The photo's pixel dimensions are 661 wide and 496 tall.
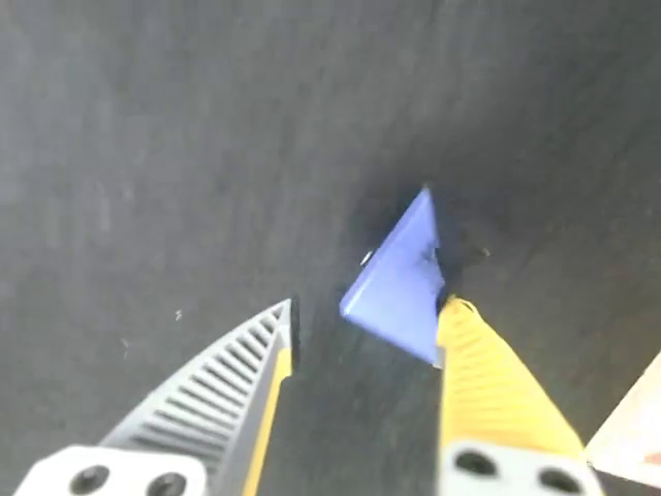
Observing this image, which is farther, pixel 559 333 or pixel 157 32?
pixel 559 333

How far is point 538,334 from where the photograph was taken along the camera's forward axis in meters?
0.162

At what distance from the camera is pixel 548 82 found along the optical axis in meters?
0.127

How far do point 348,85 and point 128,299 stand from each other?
0.095 metres

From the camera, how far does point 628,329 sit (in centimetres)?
16.1

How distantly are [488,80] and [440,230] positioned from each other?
4.4 cm

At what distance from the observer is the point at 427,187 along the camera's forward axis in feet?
0.454

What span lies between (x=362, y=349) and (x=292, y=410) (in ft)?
0.122

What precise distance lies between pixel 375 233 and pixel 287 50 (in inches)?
2.27

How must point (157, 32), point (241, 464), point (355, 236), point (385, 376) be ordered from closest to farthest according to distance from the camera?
point (241, 464), point (157, 32), point (355, 236), point (385, 376)

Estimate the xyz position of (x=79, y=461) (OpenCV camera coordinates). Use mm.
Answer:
(-37, 33, 72)

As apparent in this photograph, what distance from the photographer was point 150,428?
3.30 inches

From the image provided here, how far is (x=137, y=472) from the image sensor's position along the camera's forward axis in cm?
7.0

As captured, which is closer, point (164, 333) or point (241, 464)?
point (241, 464)

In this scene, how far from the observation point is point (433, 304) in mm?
149

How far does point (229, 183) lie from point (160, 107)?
2.7cm

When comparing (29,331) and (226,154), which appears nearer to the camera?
(226,154)

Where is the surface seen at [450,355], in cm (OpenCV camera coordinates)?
(3.0, 2.6, 10.6)

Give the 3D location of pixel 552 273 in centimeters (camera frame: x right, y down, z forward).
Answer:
(7.5, 1.0, 15.2)

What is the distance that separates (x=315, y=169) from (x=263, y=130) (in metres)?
0.018

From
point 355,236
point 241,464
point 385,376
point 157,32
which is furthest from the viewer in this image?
point 385,376

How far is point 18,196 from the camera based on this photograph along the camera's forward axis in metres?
0.138

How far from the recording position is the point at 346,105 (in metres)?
0.129
